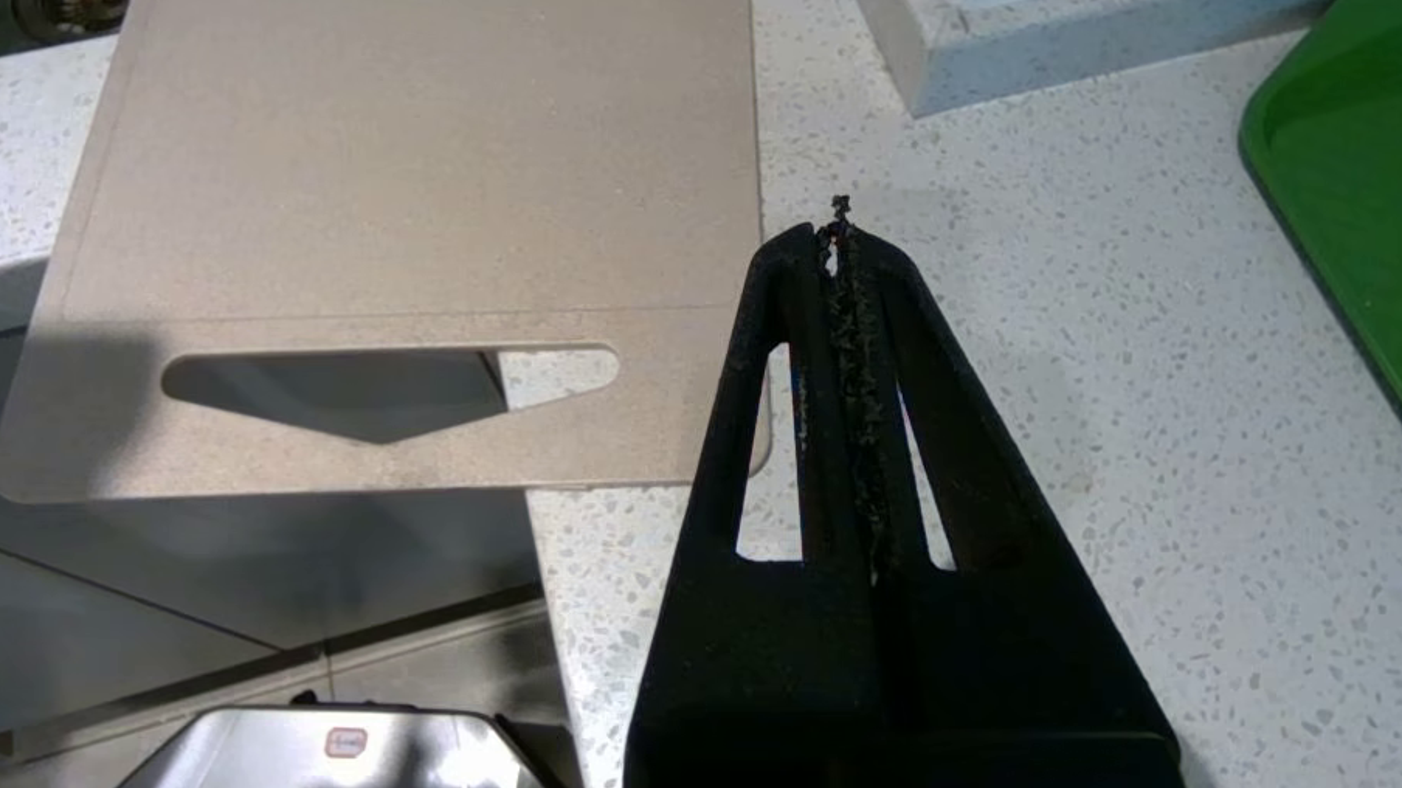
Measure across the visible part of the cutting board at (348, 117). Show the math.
Physical size: about 24.6 cm
Opposite edges: (95, 117), (754, 117)
Size in pixels = 754 - 95 = 659 px
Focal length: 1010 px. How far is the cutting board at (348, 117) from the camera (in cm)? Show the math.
Distance from the camera = focal length * physical size / size in pixels = 1010 * 24.6 / 659 = 37.7 cm
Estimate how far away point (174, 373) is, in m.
0.327
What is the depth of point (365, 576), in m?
0.815
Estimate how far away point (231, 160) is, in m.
0.366
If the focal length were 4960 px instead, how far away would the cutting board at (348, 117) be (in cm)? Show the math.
Distance from the camera = focal length * physical size / size in pixels = 4960 * 24.6 / 659 = 185.2 cm
